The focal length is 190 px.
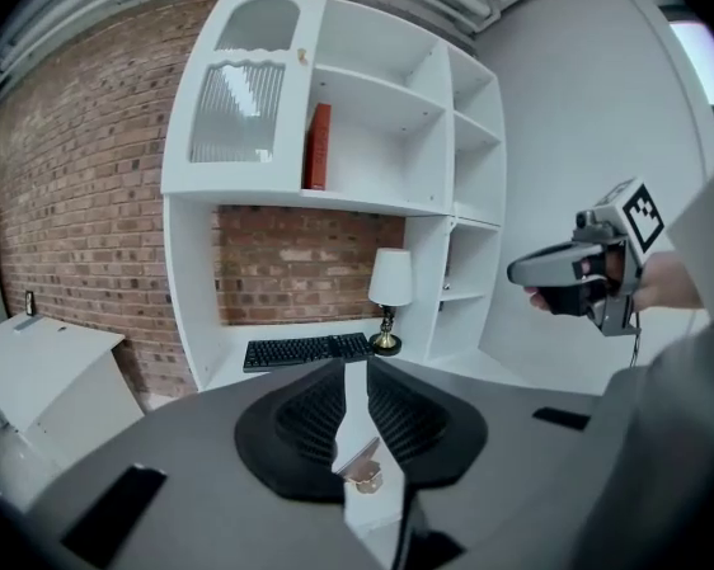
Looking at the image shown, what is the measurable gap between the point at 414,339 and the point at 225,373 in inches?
25.16

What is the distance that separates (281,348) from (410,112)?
87.2 cm

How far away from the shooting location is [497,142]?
0.502m

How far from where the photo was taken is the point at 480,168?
1.968 ft

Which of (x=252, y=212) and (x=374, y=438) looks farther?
(x=252, y=212)

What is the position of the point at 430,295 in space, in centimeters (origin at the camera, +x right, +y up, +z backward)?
(23.5, -3.5, -59.6)

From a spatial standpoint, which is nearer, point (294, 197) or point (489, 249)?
point (294, 197)

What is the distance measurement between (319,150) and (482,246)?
66.2cm

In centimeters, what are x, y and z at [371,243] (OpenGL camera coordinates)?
(6.0, 17.1, -76.7)

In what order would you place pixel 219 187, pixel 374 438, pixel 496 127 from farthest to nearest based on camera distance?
pixel 496 127 → pixel 374 438 → pixel 219 187

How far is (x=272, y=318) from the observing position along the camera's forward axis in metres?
0.728

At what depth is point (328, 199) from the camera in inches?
16.36

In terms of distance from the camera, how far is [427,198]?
0.545 meters

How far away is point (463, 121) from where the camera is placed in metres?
0.433

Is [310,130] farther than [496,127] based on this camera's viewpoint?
No

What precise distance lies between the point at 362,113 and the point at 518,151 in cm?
86.3

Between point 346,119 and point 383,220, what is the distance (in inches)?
15.83

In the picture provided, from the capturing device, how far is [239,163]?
0.294m

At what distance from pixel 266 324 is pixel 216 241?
36.6cm

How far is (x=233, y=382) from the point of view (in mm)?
473

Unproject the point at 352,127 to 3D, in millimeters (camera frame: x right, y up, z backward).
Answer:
(-16, 549, -545)

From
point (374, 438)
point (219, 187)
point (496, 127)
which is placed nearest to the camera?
point (219, 187)

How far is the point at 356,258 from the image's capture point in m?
0.766
